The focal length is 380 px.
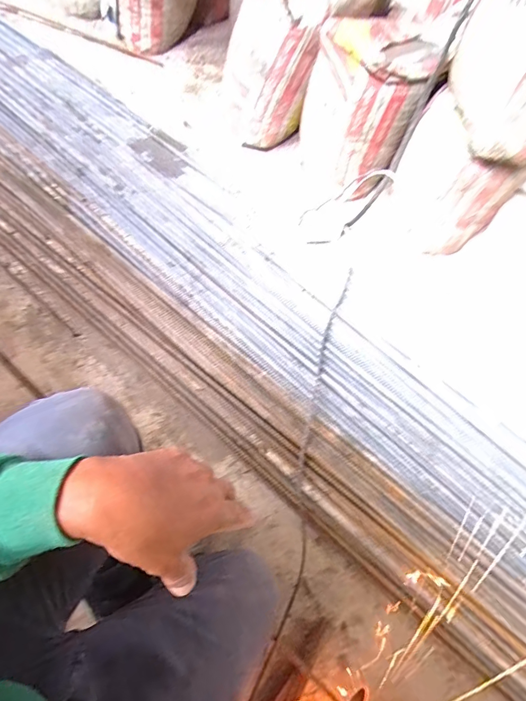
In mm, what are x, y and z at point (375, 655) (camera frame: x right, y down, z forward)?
(187, 505, 634)

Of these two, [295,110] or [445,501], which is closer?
[445,501]

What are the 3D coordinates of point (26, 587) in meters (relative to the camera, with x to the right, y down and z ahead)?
(-0.216, 0.217, 0.349)

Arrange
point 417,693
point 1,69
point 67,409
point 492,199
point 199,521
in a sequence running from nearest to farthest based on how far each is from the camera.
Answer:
point 199,521
point 67,409
point 417,693
point 492,199
point 1,69

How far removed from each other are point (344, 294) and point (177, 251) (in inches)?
16.72

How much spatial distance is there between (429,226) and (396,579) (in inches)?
32.01

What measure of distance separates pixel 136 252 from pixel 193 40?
3.593ft

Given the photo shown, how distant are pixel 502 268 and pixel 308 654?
97.6 centimetres

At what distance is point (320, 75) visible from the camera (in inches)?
39.81

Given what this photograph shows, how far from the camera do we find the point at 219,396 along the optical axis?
2.687 ft

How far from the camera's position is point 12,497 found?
236mm

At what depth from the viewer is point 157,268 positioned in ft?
3.137

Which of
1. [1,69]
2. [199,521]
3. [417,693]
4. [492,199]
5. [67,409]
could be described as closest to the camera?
[199,521]

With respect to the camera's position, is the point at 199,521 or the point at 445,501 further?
the point at 445,501

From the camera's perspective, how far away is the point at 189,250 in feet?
3.121

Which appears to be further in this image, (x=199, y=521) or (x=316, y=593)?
(x=316, y=593)

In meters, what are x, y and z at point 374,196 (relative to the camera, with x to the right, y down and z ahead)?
(0.304, -0.422, 1.049)

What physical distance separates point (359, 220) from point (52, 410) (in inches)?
36.42

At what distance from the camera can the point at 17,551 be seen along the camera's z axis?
0.242 meters

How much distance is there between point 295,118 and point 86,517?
1222 mm

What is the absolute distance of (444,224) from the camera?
3.140ft

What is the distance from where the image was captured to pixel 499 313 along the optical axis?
965 millimetres

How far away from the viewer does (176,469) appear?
0.949ft
